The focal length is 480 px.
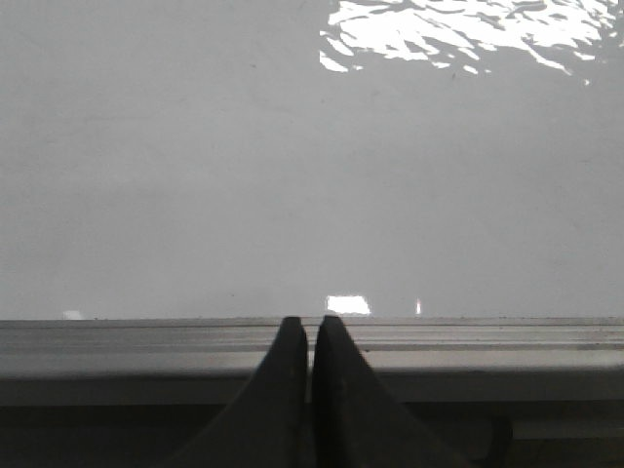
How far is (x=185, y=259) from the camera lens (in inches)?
6.89

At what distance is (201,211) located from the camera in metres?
0.18

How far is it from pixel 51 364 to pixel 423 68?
17.1 cm

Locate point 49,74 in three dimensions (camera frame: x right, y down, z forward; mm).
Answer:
(-97, -52, 179)

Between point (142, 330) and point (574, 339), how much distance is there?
6.11 inches

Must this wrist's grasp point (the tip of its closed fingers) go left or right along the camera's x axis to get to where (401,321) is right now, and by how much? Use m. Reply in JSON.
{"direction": "right", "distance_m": 0.033}

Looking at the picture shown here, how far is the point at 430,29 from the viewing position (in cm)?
18.9

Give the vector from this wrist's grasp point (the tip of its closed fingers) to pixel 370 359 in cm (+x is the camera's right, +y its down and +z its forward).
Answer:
(2.0, 1.7, 5.2)

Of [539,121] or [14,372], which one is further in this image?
[539,121]

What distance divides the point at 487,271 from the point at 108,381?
0.14 metres

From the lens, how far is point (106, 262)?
0.17m

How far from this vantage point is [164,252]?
0.17 m

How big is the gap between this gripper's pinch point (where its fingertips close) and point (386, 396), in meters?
0.04

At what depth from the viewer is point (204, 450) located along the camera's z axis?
0.06 metres

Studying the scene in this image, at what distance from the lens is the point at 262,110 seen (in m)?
0.18

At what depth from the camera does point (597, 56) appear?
7.52 inches

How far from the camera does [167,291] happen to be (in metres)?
0.17

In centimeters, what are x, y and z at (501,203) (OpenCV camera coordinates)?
(7.2, -0.4, 18.3)

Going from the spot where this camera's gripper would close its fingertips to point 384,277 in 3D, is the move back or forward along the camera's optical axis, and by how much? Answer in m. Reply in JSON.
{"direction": "forward", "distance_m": 0.062}

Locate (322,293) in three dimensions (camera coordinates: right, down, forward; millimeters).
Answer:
(4, 29, 176)

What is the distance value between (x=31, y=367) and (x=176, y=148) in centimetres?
8.9

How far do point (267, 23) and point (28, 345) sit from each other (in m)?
0.14

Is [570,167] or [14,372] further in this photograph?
[570,167]

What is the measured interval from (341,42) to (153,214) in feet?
0.32
